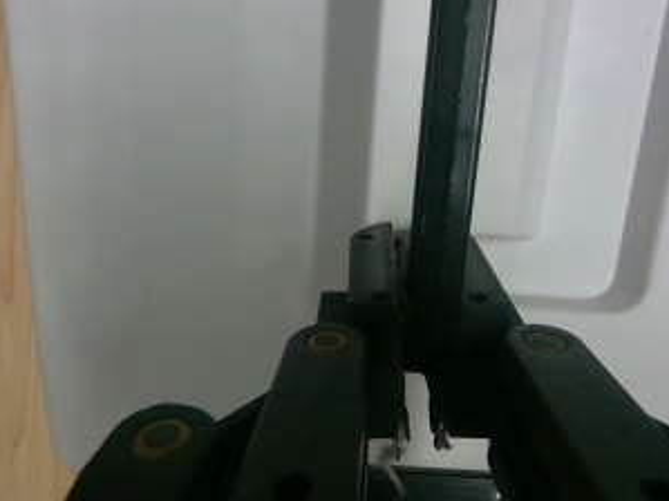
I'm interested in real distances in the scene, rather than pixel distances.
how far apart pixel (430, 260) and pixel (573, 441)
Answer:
Around 0.035m.
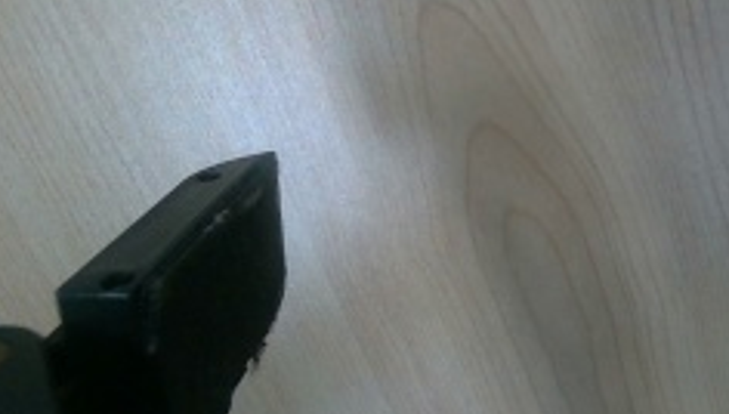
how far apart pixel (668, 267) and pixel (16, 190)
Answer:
Around 0.151m.
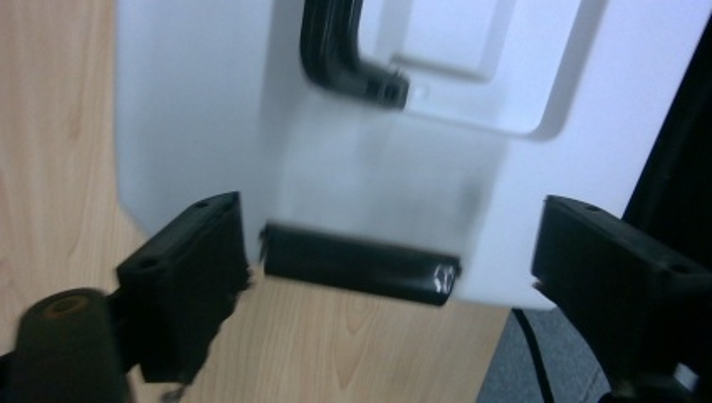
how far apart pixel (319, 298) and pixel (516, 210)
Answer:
Around 0.201m.
